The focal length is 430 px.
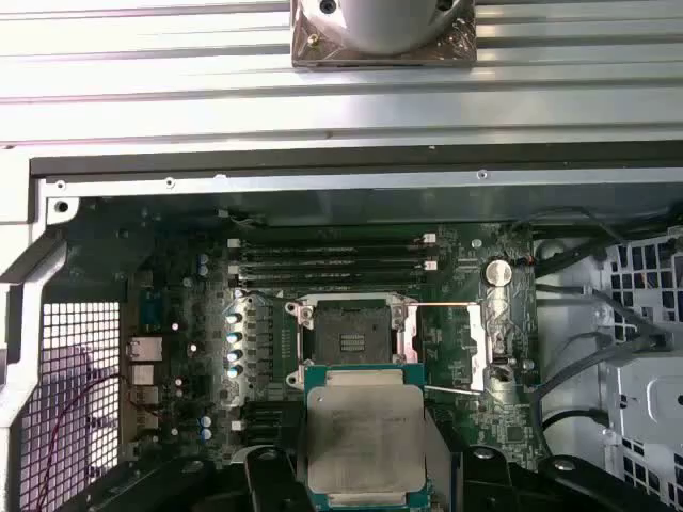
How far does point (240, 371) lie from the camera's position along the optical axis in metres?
0.32

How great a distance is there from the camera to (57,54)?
1.209 feet

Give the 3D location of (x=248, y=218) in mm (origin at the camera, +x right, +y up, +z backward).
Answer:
(-68, 32, -316)

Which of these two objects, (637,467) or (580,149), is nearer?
(580,149)

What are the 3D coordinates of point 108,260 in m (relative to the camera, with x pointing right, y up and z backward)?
(-0.137, 0.000, -0.250)

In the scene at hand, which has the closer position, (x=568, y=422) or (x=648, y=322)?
(x=648, y=322)

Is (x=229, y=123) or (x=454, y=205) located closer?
(x=454, y=205)

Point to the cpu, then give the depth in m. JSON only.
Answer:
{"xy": [365, 437], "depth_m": 0.155}

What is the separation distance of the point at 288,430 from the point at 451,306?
221 mm

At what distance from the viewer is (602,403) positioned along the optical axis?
33.0cm

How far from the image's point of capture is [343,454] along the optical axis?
0.507 feet

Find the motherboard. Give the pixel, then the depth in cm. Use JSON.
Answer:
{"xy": [180, 352], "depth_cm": 32.8}

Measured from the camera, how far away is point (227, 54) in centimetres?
37.4

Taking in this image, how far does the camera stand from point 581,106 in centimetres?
35.6

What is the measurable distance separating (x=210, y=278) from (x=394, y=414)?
0.22 metres

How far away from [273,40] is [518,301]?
30.5cm

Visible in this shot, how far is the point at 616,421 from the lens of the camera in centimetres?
24.5

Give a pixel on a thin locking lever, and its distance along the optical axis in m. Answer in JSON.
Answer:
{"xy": [446, 303], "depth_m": 0.327}

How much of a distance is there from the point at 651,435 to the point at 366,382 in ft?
0.63

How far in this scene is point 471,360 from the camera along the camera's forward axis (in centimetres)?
32.4
